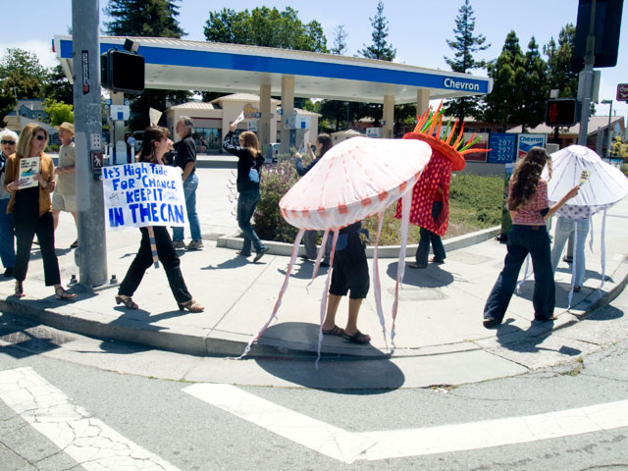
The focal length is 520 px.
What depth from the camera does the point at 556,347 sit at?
530cm

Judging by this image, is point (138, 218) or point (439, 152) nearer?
point (138, 218)

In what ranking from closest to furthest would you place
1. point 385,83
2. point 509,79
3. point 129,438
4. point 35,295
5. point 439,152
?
point 129,438, point 35,295, point 439,152, point 385,83, point 509,79

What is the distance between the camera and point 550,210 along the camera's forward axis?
5.59m

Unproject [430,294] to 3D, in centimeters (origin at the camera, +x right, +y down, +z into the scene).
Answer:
(149, 76, 670)

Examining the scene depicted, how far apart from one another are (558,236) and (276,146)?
21431 mm

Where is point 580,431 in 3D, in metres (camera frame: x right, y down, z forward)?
(1.84, 1.36, 3.63)

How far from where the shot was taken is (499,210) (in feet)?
44.3

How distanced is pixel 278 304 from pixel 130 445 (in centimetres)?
196

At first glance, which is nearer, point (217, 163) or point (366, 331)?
point (366, 331)

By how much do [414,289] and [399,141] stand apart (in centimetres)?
283

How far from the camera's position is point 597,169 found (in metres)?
6.63

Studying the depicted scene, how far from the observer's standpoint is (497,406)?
13.1 feet

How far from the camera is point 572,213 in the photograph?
22.0 ft

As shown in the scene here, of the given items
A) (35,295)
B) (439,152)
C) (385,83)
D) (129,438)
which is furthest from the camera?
(385,83)

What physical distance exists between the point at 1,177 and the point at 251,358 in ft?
15.4

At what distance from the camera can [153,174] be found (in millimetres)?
5727

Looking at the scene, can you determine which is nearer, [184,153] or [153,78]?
[184,153]

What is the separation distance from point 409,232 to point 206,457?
7.24 m

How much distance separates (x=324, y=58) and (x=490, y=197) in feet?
46.7

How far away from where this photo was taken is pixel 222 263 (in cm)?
773

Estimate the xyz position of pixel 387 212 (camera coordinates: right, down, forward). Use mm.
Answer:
(1455, -459, 10430)

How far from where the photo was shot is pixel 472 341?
5289 mm
